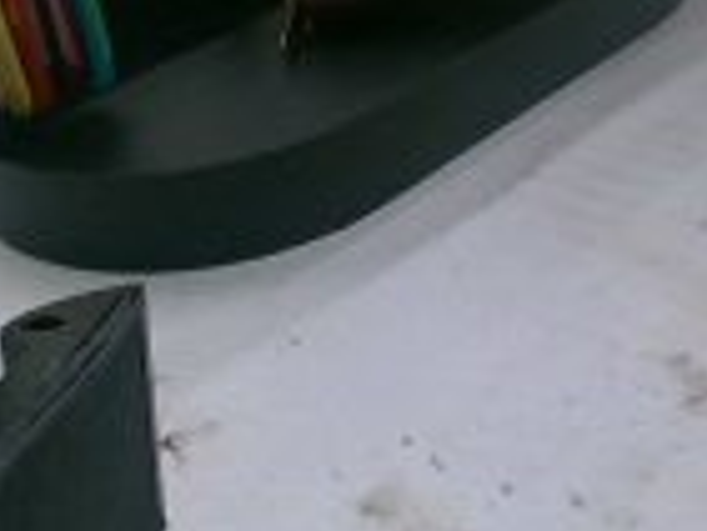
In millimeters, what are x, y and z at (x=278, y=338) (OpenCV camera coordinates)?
(-18, 18, 266)

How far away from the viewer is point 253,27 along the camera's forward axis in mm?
424

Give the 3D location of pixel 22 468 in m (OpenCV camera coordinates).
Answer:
(-0.023, 0.014, 0.077)

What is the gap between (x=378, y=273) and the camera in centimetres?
28.3

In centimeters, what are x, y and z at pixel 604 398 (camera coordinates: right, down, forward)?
(5.5, 2.9, 23.4)

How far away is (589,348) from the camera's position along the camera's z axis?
0.814 ft

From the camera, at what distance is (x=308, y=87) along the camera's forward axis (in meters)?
0.377

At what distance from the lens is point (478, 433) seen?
23.0 centimetres

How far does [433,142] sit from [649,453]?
0.127m

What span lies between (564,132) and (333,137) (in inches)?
3.23

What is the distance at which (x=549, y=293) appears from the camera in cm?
26.7

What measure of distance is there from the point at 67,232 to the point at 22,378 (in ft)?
0.699

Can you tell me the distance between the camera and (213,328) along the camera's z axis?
0.272m

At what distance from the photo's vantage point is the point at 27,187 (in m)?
0.293

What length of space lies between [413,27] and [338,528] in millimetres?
242

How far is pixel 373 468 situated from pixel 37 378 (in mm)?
144

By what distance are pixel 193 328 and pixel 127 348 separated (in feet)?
0.572

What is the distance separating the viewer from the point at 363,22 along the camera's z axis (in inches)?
16.20
